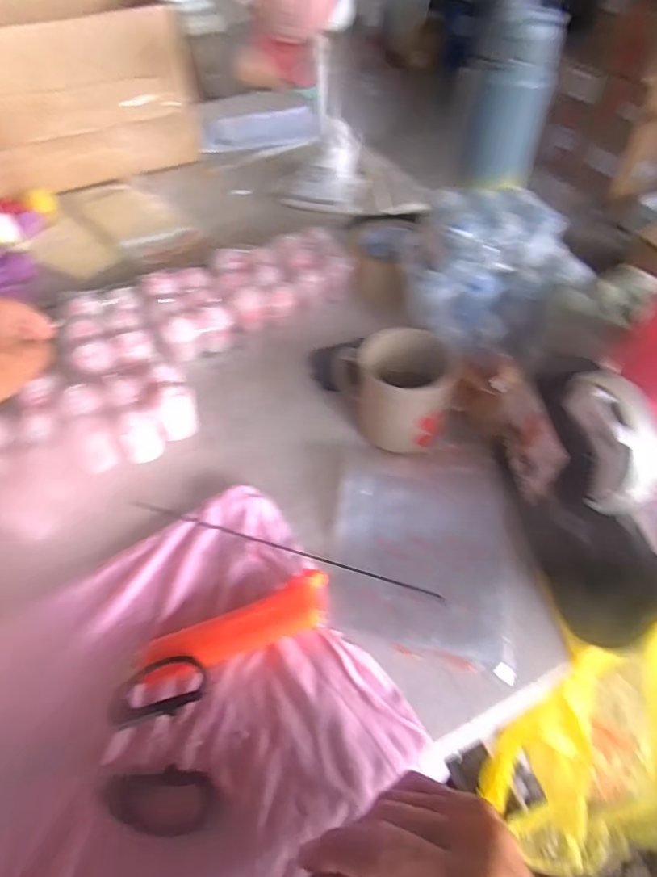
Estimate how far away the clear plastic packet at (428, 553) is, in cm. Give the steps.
Opposite edges: (451, 477), (452, 663)
True size ~ 13.9 cm
Size in pixels = sqrt((452 - 451)**2 + (663 - 477)**2) = 186 px
Focal length ~ 500 px
Depth = focal length * true size / size in pixels = 500 * 13.9 / 186 = 37.4 cm
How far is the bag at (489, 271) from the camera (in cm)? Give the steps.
Opposite edges: (406, 275), (595, 275)
True size ~ 17.7 cm
Size in pixels = 595 - 406 = 189 px
Depth = focal length * true size / size in pixels = 500 * 17.7 / 189 = 46.8 cm
